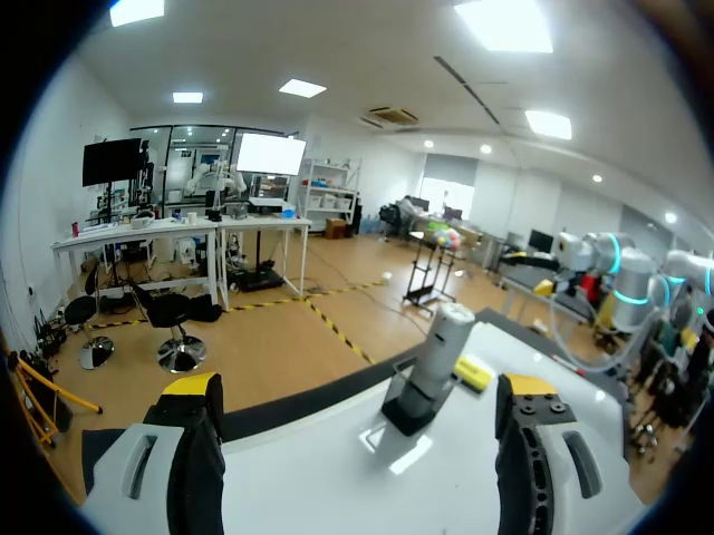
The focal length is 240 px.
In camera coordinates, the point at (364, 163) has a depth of 191.5in.
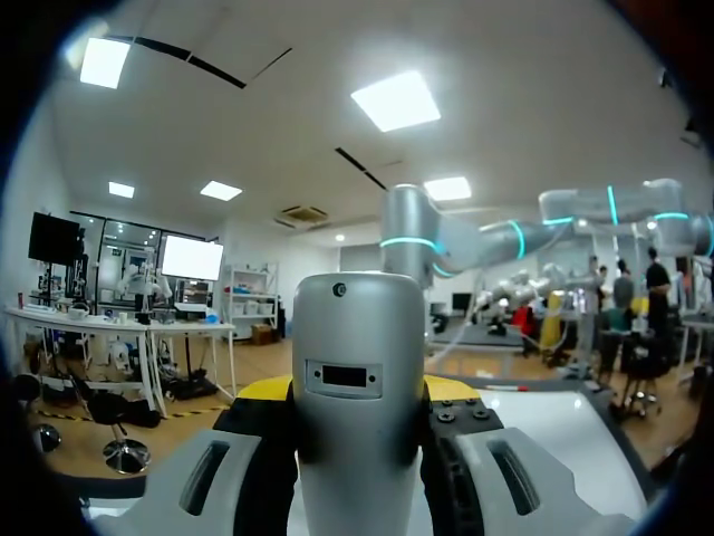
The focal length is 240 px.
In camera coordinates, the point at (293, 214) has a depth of 172.8in.
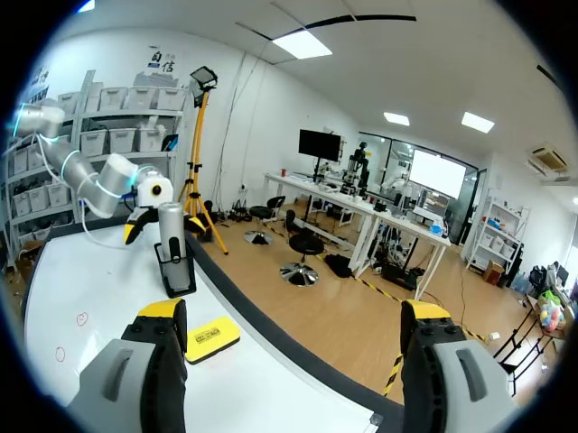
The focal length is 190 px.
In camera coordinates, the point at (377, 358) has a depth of 38.1in.
